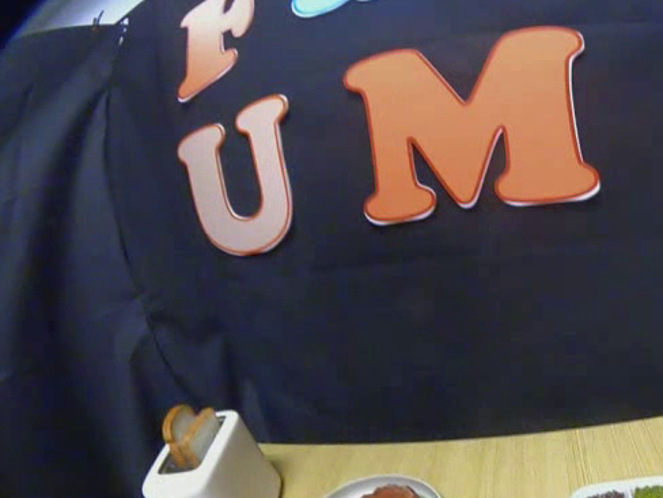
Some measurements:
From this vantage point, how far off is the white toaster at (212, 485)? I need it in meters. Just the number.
0.482
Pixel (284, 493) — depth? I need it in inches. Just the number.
25.2
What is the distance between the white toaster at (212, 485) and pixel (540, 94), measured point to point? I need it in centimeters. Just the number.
72.3
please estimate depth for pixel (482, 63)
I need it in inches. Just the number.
22.8
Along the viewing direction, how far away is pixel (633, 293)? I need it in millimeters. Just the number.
536
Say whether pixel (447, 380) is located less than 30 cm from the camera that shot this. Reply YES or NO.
NO
